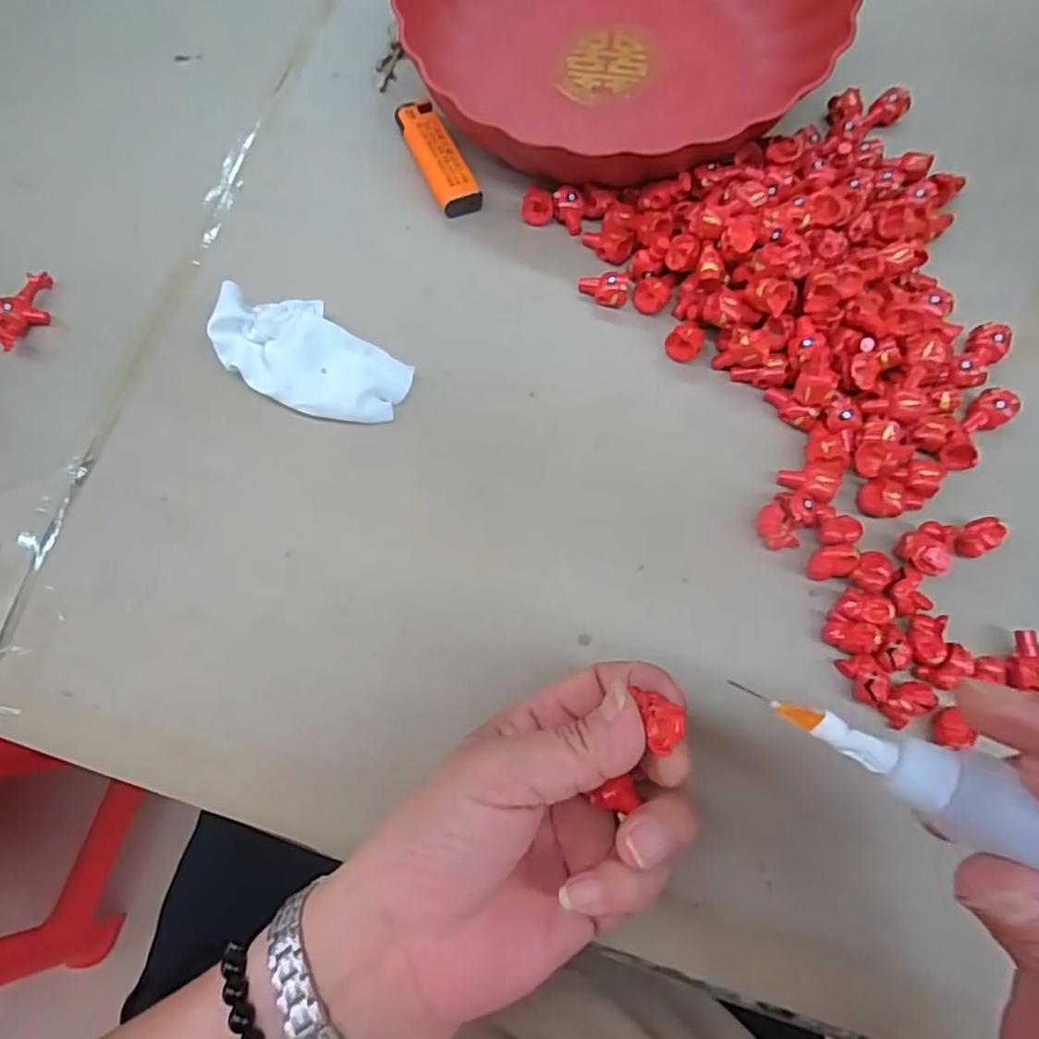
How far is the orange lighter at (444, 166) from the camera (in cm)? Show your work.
Endpoints: (407, 102), (469, 213)
Physical size ≈ 7.3 cm
Apparent size = √((469 − 407)² + (213 − 102)²) = 127 px
Focal length ≈ 640 px
Depth = focal length × physical size ÷ apparent size = 640 × 7.3 ÷ 127 = 36.8 cm
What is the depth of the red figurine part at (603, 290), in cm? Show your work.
Endpoints: (577, 287), (629, 287)
Physical size ≈ 2.7 cm
Apparent size = 629 − 577 = 52 px
Depth = focal length × physical size ÷ apparent size = 640 × 2.7 ÷ 52 = 33.2 cm
